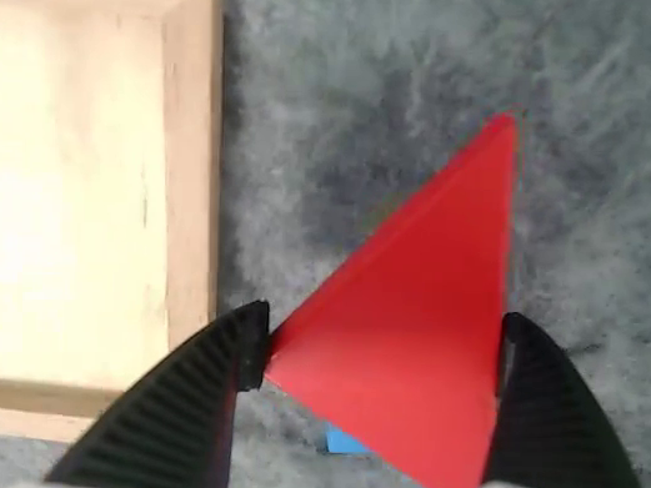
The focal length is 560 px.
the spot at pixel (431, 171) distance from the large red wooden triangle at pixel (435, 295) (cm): 3.2
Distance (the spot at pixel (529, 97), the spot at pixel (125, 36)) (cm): 8.4
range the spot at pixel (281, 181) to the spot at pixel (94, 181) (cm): 4.2
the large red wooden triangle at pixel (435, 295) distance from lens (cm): 10.9
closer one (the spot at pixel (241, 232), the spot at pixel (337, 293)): spot at pixel (337, 293)
